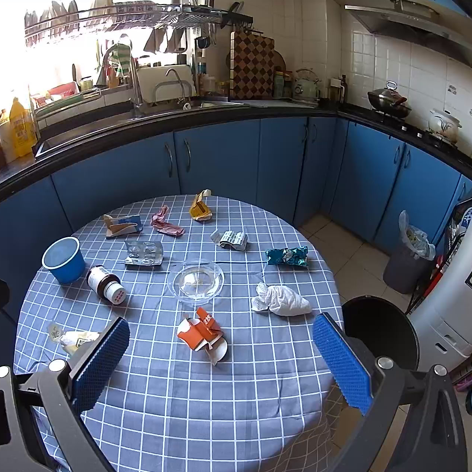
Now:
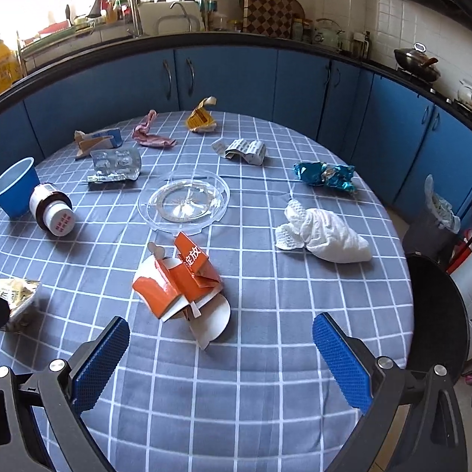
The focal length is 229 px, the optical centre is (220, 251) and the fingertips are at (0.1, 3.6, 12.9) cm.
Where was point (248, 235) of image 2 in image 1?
[236, 303]
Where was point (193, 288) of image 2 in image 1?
[208, 335]
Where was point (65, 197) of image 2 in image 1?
[117, 278]
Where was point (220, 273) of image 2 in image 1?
[220, 326]
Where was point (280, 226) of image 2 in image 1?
[254, 297]
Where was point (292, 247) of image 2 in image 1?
[260, 309]
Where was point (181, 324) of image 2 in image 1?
[203, 353]
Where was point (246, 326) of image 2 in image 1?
[236, 353]
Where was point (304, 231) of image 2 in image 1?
[267, 300]
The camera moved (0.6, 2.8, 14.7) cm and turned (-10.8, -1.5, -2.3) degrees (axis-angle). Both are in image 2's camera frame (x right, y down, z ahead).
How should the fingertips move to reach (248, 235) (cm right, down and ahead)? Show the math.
Match in image 1: (236, 303)
Lens distortion: small
With the camera's turn undone = (236, 303) rotated by (10.8, 1.5, 2.3) degrees = (240, 260)
Parallax in y = 260 - 235 = 25 px
Pixels from centre = 260 - 251 = 9 px
Depth = (focal length * move down - pixels from centre * move ahead) / parallax = (229 * 2.8 - 9 * 14.7) / 25 = (641.2 - 132.3) / 25 = 508.9 / 25 = 20.4 cm
Right of the camera = (x - centre x) * depth / focal length = (248 - 220) * 20.4 / 229 = 2.5 cm
Down from the camera = (y - centre y) * depth / focal length = (235 - 251) * 20.4 / 229 = -1.4 cm
From the fingertips = (right, down, depth) - fingertips = (2.5, -1.4, 20.4) - (0.1, 3.6, 12.9) = (2.4, -5.0, 7.5) cm
Between the fingers? no
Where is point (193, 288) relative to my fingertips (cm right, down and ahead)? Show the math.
Match in image 1: (208, 335)
Lens distortion: small
With the camera's turn undone = (208, 335) rotated by (10.8, 1.5, 2.3) degrees = (212, 288)
Parallax in x = 212 - 193 = 19 px
Pixels from centre = 212 - 220 = -8 px
Depth = (focal length * move right - pixels from centre * move ahead) / parallax = (229 * 0.6 - (-8) * 14.7) / 19 = (137.4 - (-117.6)) / 19 = 255 / 19 = 13.4 cm
Right of the camera = (x - centre x) * depth / focal length = (193 - 220) * 13.4 / 229 = -1.6 cm
Down from the camera = (y - centre y) * depth / focal length = (288 - 251) * 13.4 / 229 = 2.2 cm
From the fingertips = (right, down, depth) - fingertips = (-1.6, 2.2, 13.4) - (0.1, 3.6, 12.9) = (-1.7, -1.4, 0.5) cm
Between the fingers? maybe
